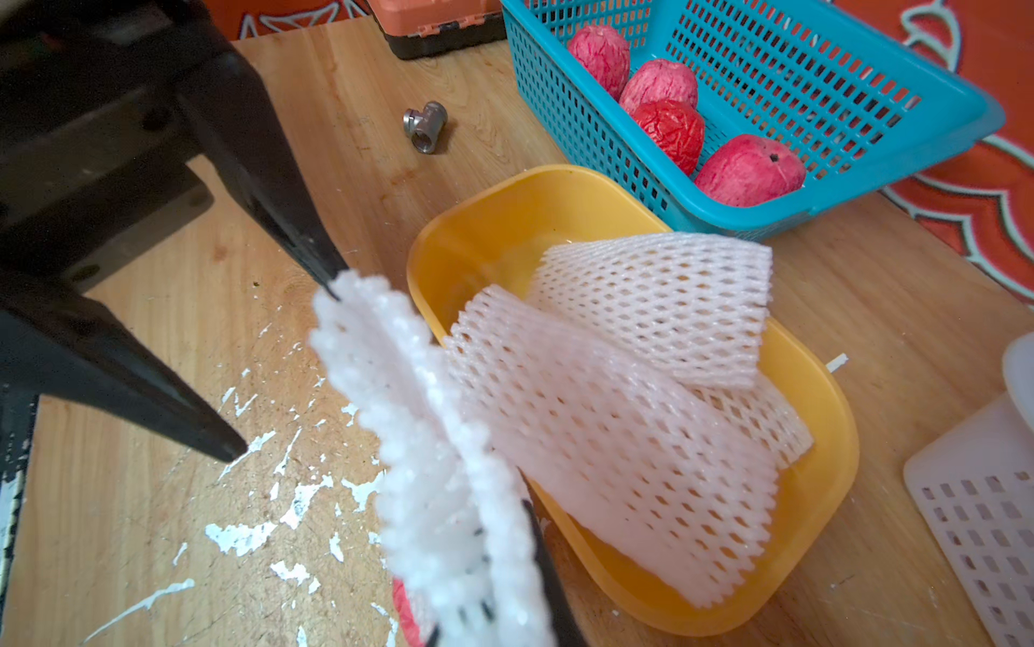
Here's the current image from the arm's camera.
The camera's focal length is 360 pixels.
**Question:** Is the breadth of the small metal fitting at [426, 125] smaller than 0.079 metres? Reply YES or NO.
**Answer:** YES

